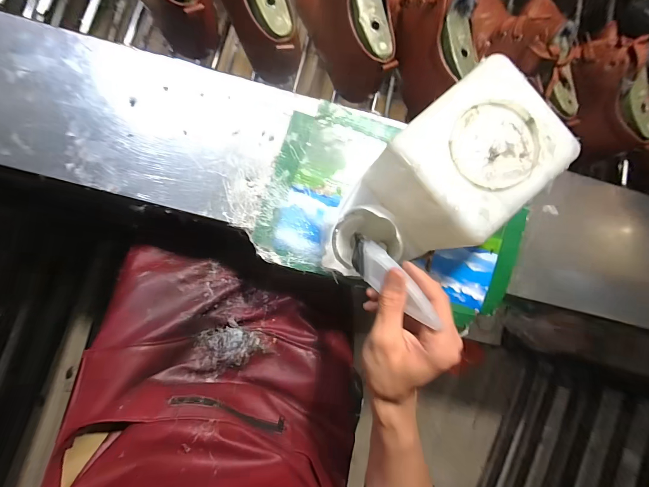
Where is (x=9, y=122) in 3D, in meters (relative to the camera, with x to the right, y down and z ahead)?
(-0.425, -0.163, 0.409)

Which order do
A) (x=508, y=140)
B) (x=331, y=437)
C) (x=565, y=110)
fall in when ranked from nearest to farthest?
(x=508, y=140)
(x=565, y=110)
(x=331, y=437)

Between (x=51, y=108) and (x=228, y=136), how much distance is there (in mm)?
240

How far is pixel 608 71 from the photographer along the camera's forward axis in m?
0.41

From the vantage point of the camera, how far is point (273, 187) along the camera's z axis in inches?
16.59

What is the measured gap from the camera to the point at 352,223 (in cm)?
39.1

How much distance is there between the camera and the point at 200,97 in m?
0.43

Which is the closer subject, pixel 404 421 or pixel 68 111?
pixel 404 421

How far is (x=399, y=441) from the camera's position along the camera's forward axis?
298 millimetres

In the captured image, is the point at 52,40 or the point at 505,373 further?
the point at 505,373

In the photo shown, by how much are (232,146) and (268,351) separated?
0.32 m

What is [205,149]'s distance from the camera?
0.43 metres

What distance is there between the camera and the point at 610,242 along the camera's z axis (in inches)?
35.20

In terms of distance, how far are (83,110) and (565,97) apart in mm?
658

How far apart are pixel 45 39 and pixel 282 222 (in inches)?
16.21

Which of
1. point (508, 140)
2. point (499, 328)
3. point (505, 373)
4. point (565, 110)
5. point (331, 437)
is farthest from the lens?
point (505, 373)

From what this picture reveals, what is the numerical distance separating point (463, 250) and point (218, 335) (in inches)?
16.06

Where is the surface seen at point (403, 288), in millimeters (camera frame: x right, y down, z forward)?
(71, 41, 276)

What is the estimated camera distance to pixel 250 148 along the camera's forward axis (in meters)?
0.43

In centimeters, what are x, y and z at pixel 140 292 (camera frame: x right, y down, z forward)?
(-28.0, 7.4, 46.2)

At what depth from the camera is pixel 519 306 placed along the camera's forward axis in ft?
3.12

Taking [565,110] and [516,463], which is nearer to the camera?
[565,110]

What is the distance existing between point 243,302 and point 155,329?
136 mm
